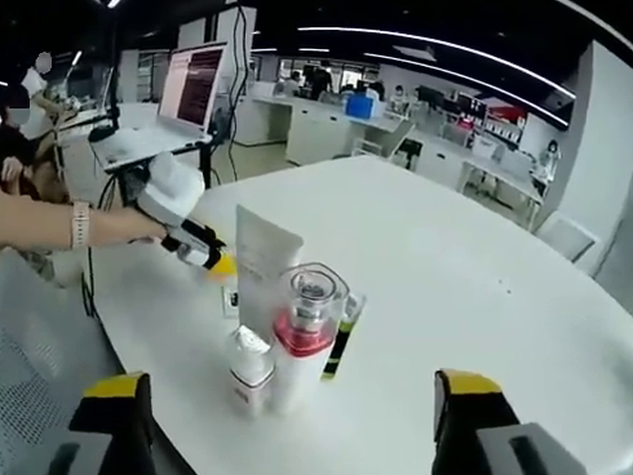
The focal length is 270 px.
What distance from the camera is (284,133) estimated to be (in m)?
3.75

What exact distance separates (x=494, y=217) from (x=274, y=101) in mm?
2979

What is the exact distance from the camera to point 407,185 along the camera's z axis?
924mm

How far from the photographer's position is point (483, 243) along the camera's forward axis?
2.130 feet

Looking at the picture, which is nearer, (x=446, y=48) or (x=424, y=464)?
(x=424, y=464)

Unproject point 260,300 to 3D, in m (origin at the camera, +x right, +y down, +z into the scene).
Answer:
(-0.042, 0.047, 0.198)

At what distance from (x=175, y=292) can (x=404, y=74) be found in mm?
5595

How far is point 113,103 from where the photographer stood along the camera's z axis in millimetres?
1042

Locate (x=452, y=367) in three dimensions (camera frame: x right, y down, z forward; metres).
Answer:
(0.189, 0.171, 0.307)

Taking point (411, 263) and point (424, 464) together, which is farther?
point (411, 263)

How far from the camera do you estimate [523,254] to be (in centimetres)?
65.5

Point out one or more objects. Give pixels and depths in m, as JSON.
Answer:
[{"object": "red-collared pump bottle", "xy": [300, 338], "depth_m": 0.168}, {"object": "small white bottle", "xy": [249, 371], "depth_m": 0.175}, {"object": "white tube", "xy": [268, 261], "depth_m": 0.183}]

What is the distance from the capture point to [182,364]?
0.829ft

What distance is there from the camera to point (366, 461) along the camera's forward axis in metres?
0.20

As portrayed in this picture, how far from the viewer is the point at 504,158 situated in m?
2.28

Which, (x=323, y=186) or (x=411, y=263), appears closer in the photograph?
(x=411, y=263)

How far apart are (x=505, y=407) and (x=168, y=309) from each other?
1.197 ft

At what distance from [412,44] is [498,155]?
3.03 meters
